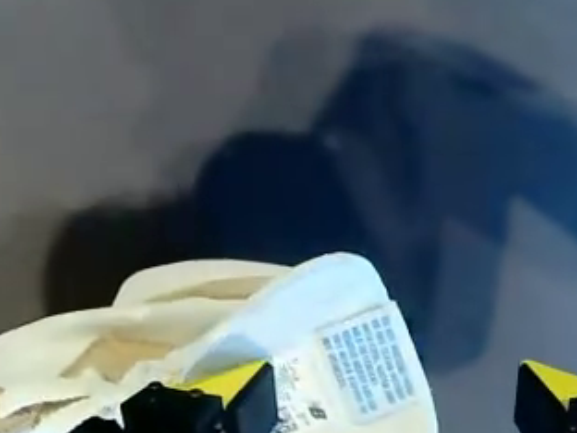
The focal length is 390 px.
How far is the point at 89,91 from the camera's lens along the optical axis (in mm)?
165

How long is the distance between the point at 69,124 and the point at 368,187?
15.1cm

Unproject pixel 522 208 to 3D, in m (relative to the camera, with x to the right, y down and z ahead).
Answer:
(0.130, -0.005, 0.190)

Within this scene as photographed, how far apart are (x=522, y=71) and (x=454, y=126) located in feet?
0.218

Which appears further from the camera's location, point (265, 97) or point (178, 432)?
point (265, 97)

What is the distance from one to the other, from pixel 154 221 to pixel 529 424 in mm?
162

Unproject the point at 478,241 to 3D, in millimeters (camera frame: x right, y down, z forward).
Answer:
(99, 13, 187)

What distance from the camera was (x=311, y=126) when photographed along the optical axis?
6.98 inches

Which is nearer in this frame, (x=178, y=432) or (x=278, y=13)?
(x=178, y=432)

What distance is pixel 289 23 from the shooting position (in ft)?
0.577

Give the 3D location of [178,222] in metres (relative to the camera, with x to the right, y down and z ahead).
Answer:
(-0.050, 0.003, 0.171)

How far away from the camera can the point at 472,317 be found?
0.612 feet

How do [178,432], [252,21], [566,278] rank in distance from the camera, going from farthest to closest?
[566,278] > [252,21] > [178,432]

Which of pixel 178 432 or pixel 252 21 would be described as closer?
pixel 178 432

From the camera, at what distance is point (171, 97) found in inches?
6.69

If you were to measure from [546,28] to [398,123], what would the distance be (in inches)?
5.39

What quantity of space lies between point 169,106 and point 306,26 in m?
0.075

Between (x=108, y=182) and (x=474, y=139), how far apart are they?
18.5cm

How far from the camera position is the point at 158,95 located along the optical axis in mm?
169

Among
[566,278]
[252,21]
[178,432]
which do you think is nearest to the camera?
[178,432]

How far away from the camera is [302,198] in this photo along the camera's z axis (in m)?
0.177

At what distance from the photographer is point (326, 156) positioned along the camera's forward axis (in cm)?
17.8

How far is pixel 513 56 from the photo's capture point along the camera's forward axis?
0.190 metres
